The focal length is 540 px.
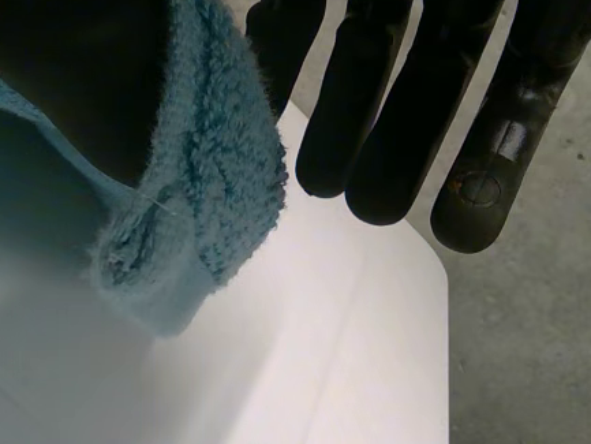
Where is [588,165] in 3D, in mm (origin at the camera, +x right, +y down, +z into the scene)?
(351, -67, 636)

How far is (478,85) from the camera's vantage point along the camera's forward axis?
0.635m

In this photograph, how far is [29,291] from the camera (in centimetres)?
23.1

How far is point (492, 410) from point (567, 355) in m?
0.144

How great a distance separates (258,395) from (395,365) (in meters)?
0.174

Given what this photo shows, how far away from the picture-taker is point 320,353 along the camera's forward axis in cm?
36.7

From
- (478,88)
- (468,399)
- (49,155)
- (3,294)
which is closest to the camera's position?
(3,294)

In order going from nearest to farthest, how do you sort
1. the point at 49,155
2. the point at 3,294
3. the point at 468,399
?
the point at 3,294, the point at 49,155, the point at 468,399

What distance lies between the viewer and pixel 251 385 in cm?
29.8

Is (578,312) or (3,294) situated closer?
(3,294)

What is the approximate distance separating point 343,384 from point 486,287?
0.429 metres

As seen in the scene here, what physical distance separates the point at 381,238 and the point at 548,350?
0.340 meters

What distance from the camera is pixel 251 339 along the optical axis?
0.322 metres

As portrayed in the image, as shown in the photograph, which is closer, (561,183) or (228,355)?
(228,355)

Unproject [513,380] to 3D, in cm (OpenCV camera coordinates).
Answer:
(31.9, 23.1, 77.1)

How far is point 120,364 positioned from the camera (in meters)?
0.243

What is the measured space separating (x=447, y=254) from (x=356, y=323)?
334 mm

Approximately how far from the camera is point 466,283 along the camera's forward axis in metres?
0.733

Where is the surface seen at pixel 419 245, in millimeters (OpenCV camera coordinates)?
(158, 30, 680)

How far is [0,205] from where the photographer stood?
0.247m

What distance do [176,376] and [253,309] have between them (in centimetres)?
8.6

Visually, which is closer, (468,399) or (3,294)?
(3,294)

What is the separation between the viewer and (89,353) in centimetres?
23.4
